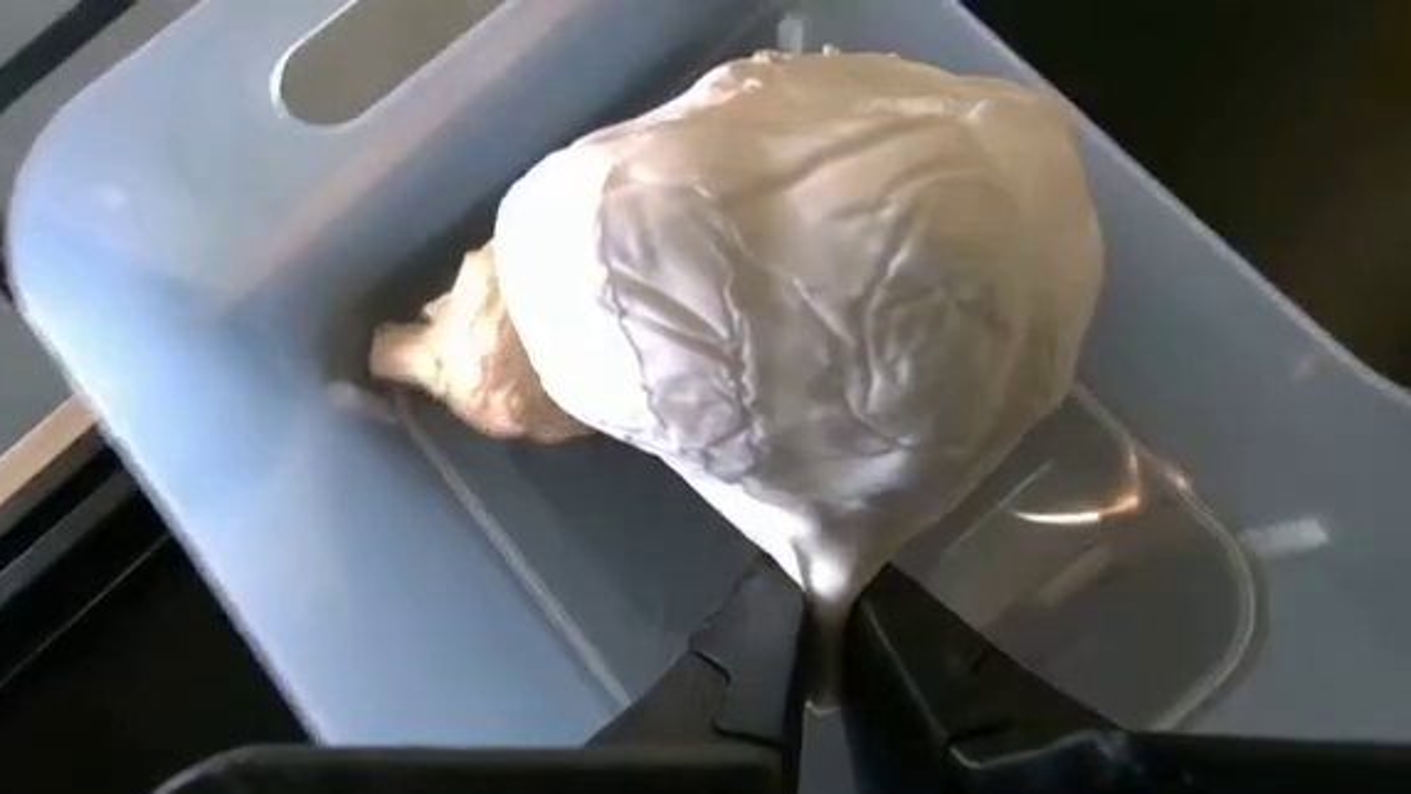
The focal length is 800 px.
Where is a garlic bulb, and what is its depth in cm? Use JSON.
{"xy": [805, 274], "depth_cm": 7.7}
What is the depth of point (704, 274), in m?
0.077
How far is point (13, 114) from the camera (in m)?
0.216
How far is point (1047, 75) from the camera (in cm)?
19.0
